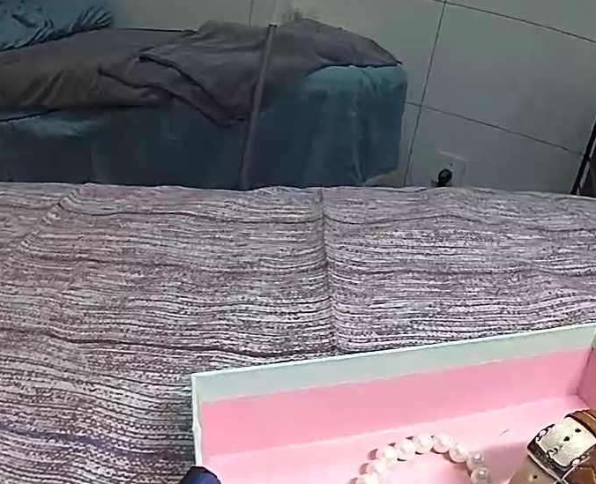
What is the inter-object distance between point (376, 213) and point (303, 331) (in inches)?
7.03

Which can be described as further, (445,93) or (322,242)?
(445,93)

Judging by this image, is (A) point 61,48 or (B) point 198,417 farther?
(A) point 61,48

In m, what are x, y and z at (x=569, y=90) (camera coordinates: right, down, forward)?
(0.665, -0.408, 1.220)

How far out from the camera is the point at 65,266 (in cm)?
36.3

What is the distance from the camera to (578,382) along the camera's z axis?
0.822 ft

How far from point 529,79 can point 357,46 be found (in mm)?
484

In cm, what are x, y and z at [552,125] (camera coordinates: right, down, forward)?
(64.1, -32.0, 127.7)

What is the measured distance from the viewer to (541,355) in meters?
0.237

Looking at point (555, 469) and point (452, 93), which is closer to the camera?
point (555, 469)

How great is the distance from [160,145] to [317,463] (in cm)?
80.8

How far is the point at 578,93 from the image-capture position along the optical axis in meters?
1.211

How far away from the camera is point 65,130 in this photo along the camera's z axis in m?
1.026

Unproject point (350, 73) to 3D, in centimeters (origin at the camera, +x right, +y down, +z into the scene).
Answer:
(8.6, -31.7, 98.5)

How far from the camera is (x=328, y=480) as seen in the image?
0.217 meters

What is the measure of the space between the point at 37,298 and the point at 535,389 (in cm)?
30.6

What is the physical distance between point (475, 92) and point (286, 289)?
117.8 cm

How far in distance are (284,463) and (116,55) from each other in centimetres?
98.1

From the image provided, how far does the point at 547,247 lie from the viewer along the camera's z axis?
1.301 feet

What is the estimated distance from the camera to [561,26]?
1.174 m

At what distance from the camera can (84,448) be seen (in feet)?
0.740

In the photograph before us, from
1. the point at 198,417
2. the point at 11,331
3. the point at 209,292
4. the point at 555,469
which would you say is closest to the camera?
the point at 555,469

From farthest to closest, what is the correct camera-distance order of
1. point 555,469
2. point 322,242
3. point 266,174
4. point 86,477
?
point 266,174 → point 322,242 → point 86,477 → point 555,469
